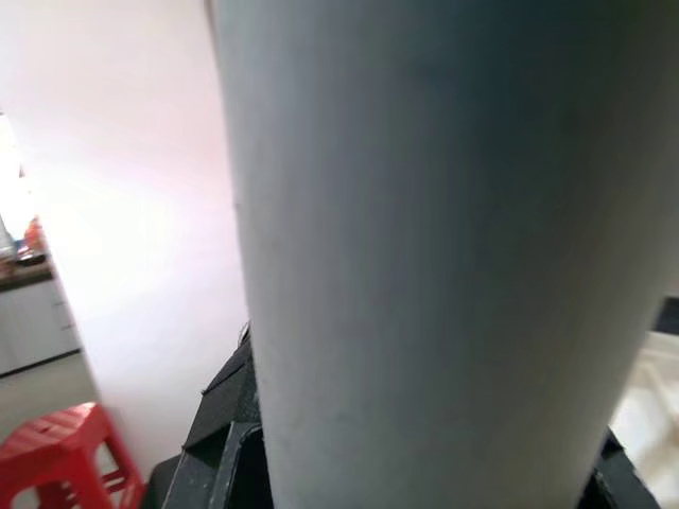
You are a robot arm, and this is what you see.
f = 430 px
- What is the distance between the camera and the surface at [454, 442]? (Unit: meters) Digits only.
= 0.054
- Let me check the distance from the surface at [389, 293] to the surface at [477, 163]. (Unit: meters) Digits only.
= 0.016
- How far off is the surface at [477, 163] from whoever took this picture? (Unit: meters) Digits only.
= 0.040
